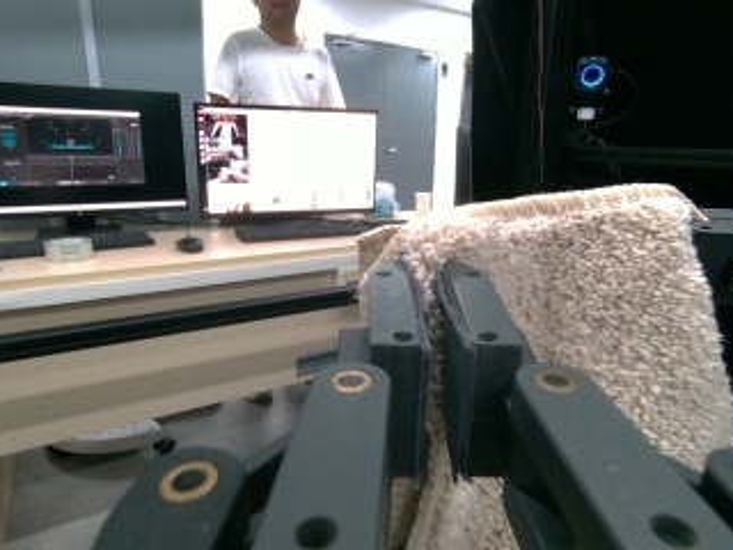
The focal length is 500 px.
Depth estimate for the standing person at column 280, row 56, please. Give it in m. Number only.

1.86

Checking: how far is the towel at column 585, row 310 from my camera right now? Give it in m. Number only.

0.12

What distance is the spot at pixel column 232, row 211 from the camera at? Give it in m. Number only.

1.61

